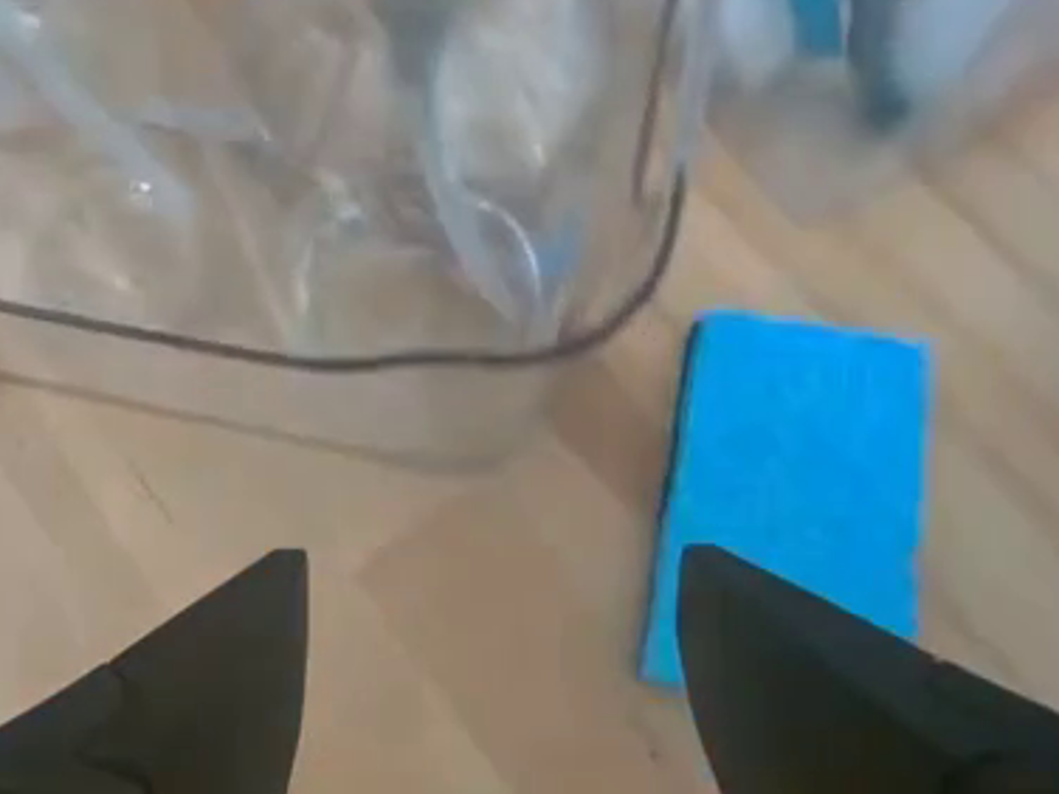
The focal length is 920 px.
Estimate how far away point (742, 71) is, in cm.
27.5
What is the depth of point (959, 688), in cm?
7.1
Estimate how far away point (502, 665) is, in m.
0.24
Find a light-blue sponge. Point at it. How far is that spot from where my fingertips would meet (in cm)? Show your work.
Where the fingertips would meet: pixel (503, 584), depth ≈ 10.9 cm
Light-blue sponge: pixel (795, 491), depth ≈ 23.9 cm
Forward = object depth - fingertip depth = 23.9 - 10.9 = 13.0 cm
Right of the fingertips ≈ 8.9 cm
Down from the fingertips ≈ -0.2 cm
Straight-line distance = √(forward² + right² + down²) = √(13.0² + 8.9² + (-0.2)²) = 15.8 cm
